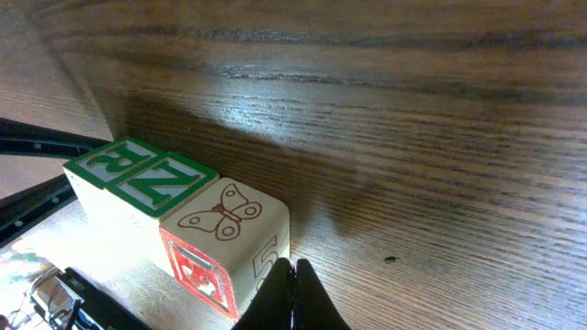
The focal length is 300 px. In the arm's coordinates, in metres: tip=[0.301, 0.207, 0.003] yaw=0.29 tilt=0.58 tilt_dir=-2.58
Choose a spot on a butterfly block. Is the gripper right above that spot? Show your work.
Butterfly block: pixel (225, 234)
Going straight down, the gripper lands at: (311, 245)
Error right in the picture ~ -0.018 m
Error up in the picture ~ 0.015 m
Picture right, in the arm's axes = (cos(yaw), sin(yaw)) = (cos(0.29), sin(0.29)) = (0.958, 0.286)
Picture up, in the arm's axes = (-sin(yaw), cos(yaw)) = (-0.286, 0.958)
Move = error right * picture right + error up * picture up = -0.018 * (0.958, 0.286) + 0.015 * (-0.286, 0.958) = (-0.022, 0.009) m
Goal = tip + move = (0.301, 0.207) + (-0.022, 0.009) = (0.279, 0.216) m
Distance to move = sqrt((-0.022)**2 + 0.009**2) = 0.024 m
Lined up (within 0.02 m)? 0.024 >= 0.02, so no
